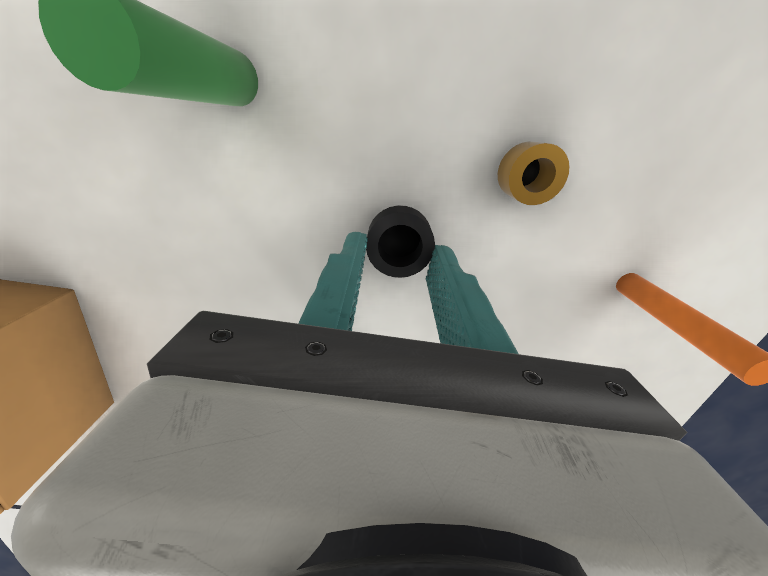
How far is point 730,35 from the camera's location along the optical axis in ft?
0.506

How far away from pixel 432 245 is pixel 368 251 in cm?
3.7

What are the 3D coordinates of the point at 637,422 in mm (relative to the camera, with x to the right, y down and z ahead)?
(53, 28, 65)

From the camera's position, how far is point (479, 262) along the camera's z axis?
0.213 meters

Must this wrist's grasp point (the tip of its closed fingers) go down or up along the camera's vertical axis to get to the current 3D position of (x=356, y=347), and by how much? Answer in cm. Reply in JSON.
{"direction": "down", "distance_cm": 3.2}

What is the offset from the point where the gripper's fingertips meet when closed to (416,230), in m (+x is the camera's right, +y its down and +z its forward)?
(0.010, -0.014, -0.012)

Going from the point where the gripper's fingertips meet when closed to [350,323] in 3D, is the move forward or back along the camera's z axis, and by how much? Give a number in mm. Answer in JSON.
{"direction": "back", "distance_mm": 83}

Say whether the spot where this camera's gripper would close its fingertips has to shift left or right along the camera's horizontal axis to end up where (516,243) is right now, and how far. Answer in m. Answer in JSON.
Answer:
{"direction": "right", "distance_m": 0.081}

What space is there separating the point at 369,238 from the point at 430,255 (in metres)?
0.037

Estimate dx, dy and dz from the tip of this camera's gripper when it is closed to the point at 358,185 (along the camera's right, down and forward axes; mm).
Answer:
(-24, -45, 5)

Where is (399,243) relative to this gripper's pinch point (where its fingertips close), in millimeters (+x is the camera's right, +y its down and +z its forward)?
(2, -10, 9)

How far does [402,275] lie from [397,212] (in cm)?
3.8

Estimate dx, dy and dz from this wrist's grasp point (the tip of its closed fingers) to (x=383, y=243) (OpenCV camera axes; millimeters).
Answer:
(-8, -10, 9)

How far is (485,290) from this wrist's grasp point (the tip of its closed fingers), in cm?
7.9

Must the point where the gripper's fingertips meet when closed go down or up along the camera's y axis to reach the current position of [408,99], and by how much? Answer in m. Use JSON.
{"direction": "up", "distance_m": 0.085}

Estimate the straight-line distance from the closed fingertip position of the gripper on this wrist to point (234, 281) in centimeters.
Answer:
12.3

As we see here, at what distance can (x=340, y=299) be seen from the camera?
4.26 inches

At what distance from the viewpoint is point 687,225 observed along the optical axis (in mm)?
200

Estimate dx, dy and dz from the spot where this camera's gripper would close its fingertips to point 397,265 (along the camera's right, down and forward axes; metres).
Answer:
(0.000, 0.005, 0.001)

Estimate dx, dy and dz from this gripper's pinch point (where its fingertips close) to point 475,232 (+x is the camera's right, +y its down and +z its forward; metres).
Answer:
(0.052, -0.018, 0.019)
